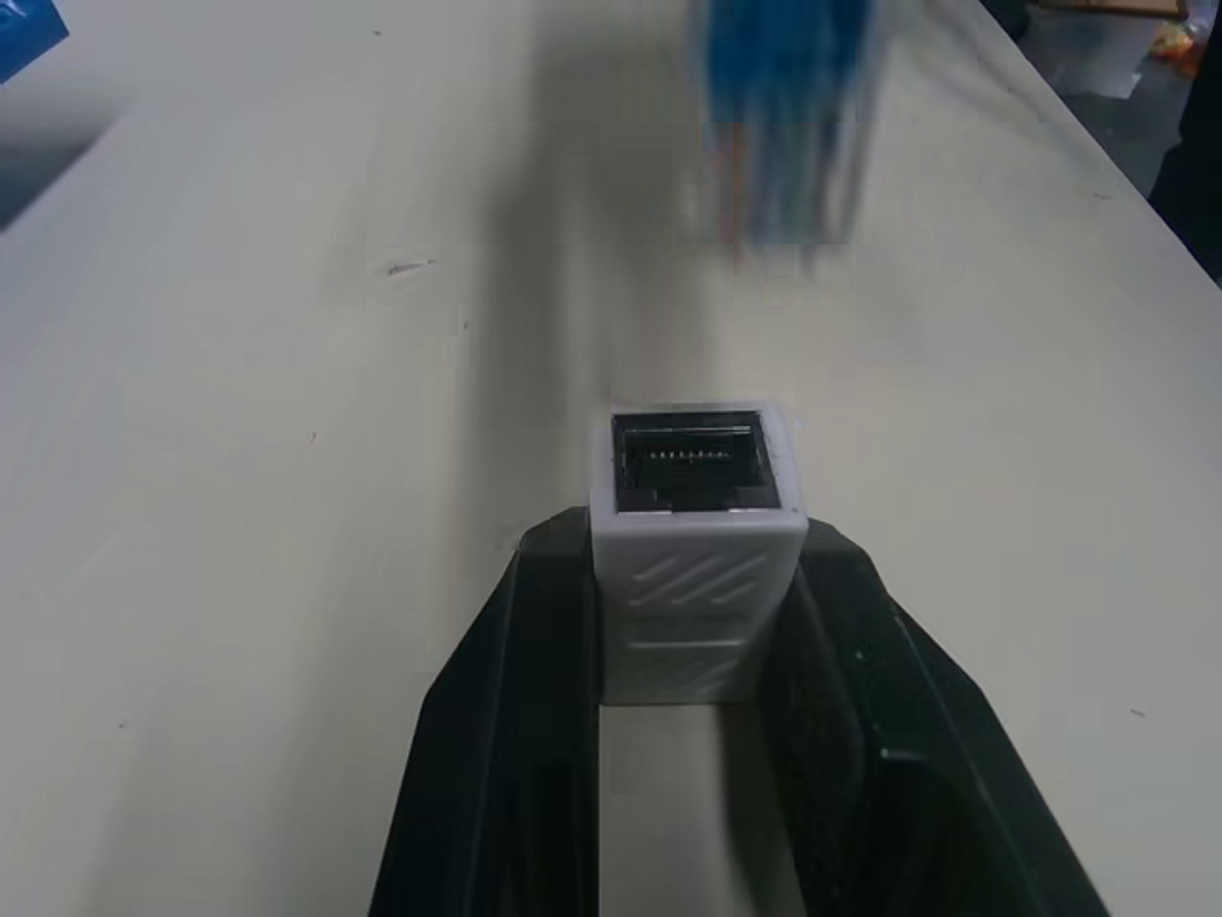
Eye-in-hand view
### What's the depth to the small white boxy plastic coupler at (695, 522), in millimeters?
Approximately 72 millimeters.

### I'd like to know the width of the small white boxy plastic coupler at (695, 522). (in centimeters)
Something like 2.0 centimeters.

